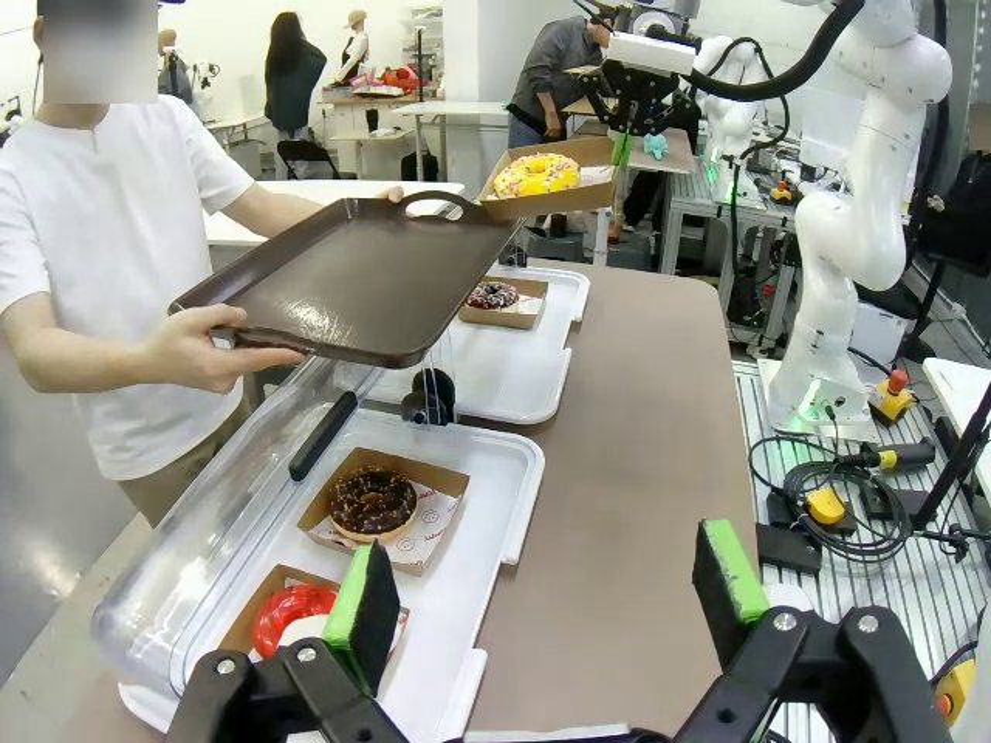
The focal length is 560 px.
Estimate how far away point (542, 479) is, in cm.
63.5
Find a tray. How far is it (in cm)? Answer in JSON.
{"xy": [431, 680], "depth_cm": 42.5}
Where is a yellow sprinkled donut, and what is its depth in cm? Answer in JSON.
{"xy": [534, 174], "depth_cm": 58.4}
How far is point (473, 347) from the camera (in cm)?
85.1
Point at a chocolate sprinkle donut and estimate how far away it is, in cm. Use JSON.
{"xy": [373, 502], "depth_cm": 55.7}
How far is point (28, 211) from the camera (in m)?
0.428
